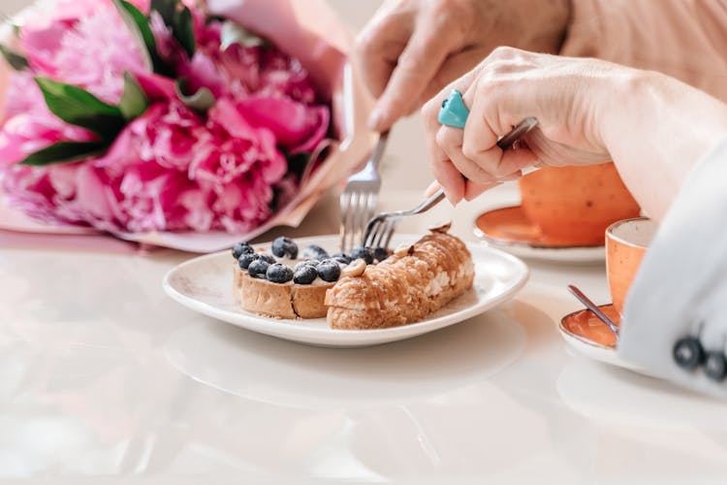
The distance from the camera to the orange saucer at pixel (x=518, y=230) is 1.007 m.
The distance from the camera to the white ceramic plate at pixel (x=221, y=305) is 0.836 m.
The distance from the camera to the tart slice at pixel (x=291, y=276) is 0.809 m.
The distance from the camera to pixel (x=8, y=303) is 0.872 m.
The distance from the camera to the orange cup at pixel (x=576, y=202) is 0.947 m.
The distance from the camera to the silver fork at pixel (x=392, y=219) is 0.896 m.
